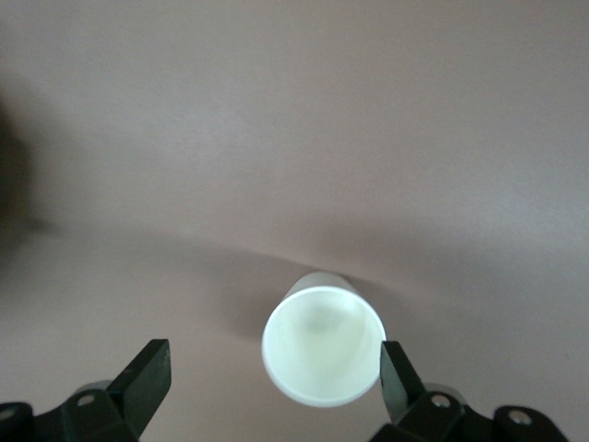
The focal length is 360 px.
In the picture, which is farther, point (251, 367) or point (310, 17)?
point (251, 367)

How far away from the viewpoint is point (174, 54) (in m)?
0.282

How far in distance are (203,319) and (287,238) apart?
0.331 feet

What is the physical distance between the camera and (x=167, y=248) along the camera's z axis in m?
0.301

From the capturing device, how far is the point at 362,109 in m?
0.283

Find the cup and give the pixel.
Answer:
(324, 345)

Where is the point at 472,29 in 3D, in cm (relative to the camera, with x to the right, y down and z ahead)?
(13.6, -15.1, 27.4)

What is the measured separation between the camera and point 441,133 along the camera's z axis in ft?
0.931

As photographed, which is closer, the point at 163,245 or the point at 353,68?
the point at 353,68

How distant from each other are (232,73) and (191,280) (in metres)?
0.173

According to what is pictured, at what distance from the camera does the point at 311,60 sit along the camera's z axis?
0.280 m

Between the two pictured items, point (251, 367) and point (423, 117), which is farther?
point (251, 367)

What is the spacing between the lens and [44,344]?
314mm

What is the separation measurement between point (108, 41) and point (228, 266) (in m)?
0.205

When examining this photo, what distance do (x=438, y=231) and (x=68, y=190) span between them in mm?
311

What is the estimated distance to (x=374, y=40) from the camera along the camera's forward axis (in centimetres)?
27.7

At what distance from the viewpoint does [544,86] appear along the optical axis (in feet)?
0.911

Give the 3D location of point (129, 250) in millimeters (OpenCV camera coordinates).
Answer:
(-143, 22, 302)
